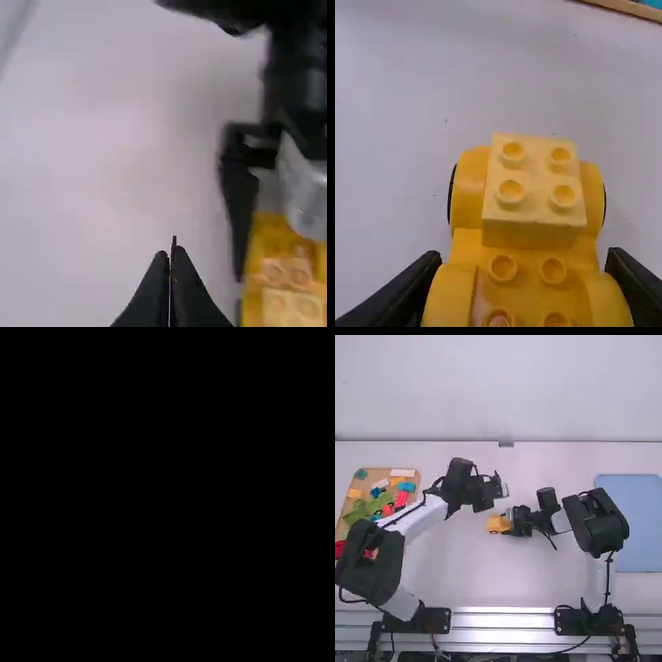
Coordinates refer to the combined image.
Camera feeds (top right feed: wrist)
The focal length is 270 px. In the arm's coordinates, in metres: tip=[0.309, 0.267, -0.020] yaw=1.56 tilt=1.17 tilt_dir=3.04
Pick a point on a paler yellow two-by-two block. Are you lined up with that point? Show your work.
Paler yellow two-by-two block: pixel (534, 230)
Spot straight below the gripper: (527, 264)
Gap right in the picture ≈ -0.001 m
Gap up in the picture ≈ 0.004 m
Picture right, in the arm's axes = (cos(yaw), sin(yaw)) = (cos(1.56), sin(1.56)) = (0.011, 1.000)
Picture up, in the arm's axes = (-sin(yaw), cos(yaw)) = (-1.000, 0.011)
Move = gap right × picture right + gap up × picture up = -0.001 × (0.011, 1.000) + 0.004 × (-1.000, 0.011) = (-0.004, -0.001) m
Goal = tip + move = (0.309, 0.267) + (-0.004, -0.001) = (0.305, 0.266) m
Distance to move = √((-0.004)² + (-0.001)²) = 0.004 m
Lined up (within 0.02 m)? 0.004 < 0.02, so yes
